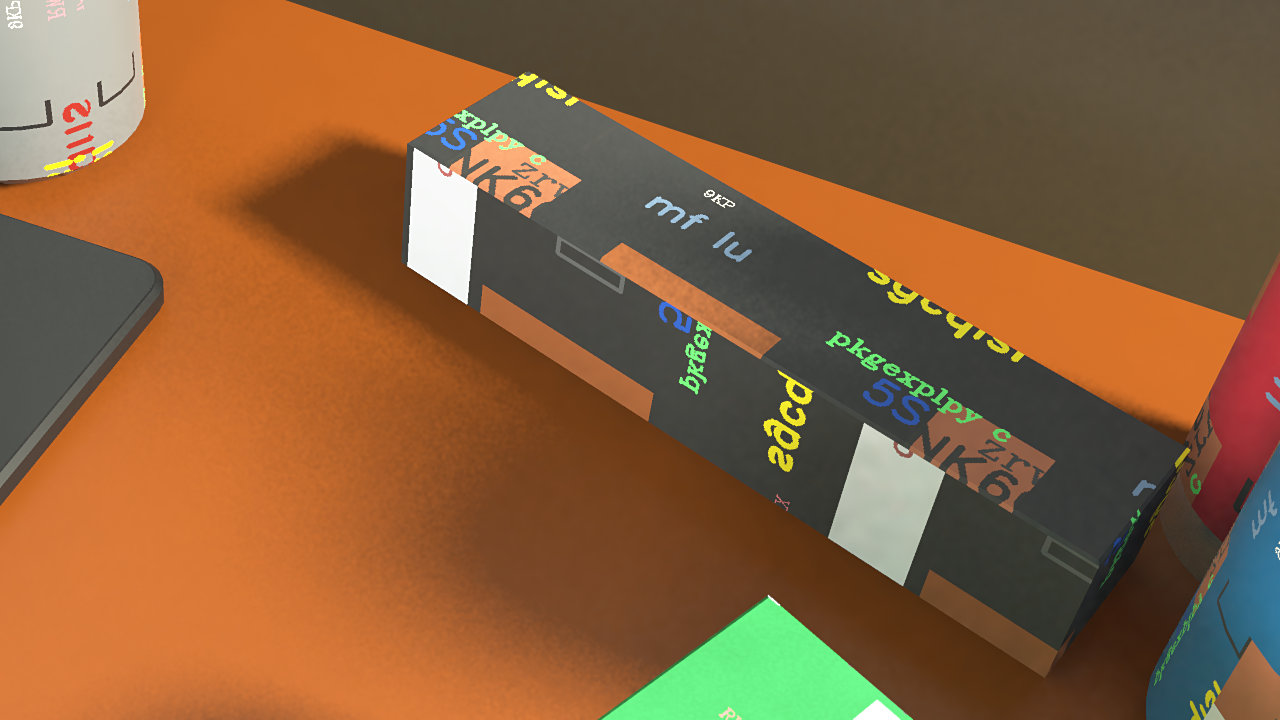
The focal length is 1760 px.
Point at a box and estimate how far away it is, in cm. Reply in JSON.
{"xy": [790, 365], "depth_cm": 39.8}
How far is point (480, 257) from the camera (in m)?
0.444
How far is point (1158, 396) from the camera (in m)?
0.468
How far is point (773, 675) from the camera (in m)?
0.286
